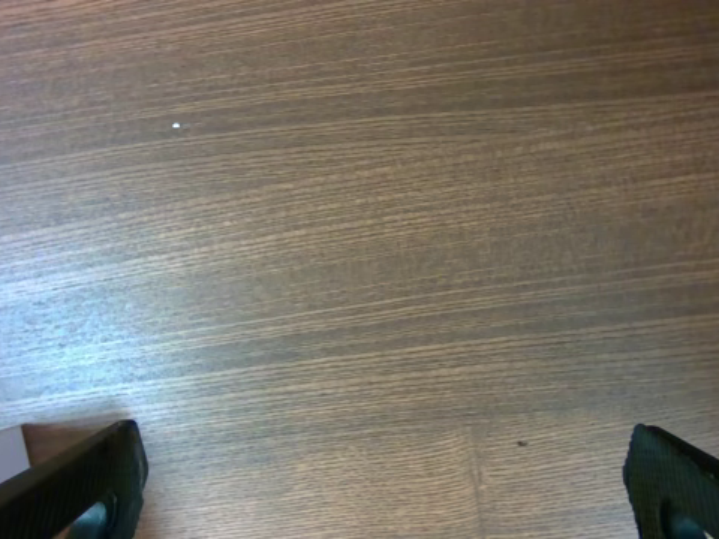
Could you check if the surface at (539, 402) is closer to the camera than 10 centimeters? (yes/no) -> no
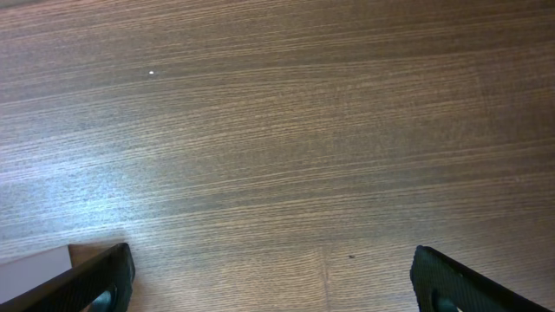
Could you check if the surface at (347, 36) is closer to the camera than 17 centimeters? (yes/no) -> no
